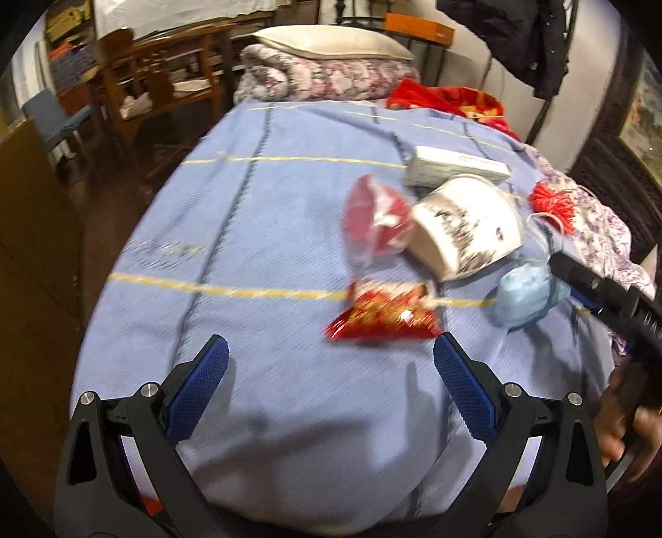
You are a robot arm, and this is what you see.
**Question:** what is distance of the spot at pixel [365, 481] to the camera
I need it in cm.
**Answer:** 9.5 centimeters

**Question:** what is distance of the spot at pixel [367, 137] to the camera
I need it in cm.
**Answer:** 28.2 centimeters

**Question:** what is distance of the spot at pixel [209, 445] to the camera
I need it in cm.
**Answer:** 9.9 centimeters

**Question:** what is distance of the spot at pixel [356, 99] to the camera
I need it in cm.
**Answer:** 85.2 centimeters

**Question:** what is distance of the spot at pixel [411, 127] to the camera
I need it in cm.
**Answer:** 31.9 centimeters

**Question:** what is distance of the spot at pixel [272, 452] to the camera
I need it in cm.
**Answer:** 10.2 centimeters

